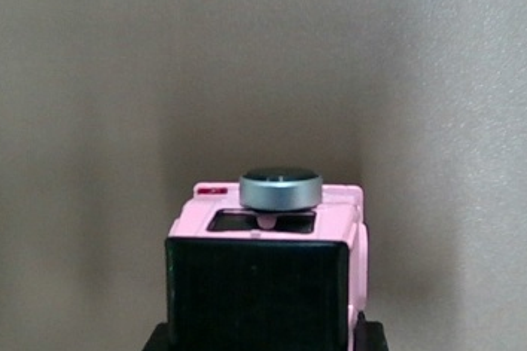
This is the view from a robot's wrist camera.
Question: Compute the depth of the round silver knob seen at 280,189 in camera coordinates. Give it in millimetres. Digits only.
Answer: 141

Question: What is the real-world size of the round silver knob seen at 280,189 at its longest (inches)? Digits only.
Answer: 0.8

